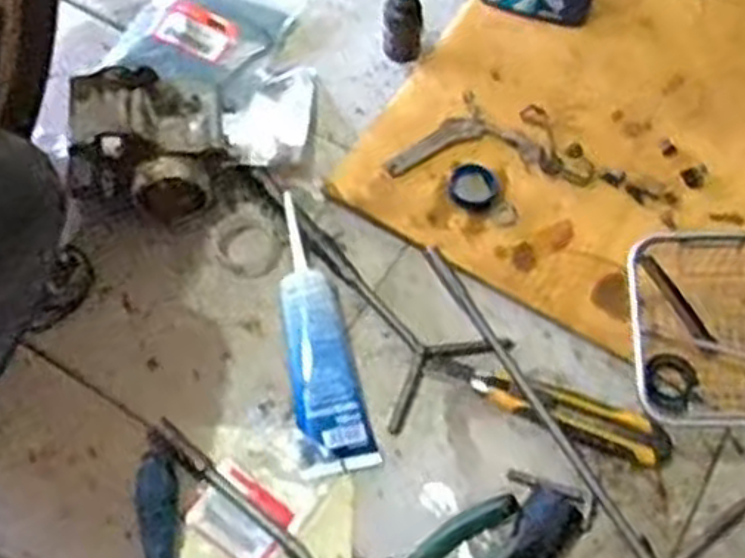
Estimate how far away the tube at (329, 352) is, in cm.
79.3
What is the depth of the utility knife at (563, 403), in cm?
76.8
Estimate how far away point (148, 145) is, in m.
0.768
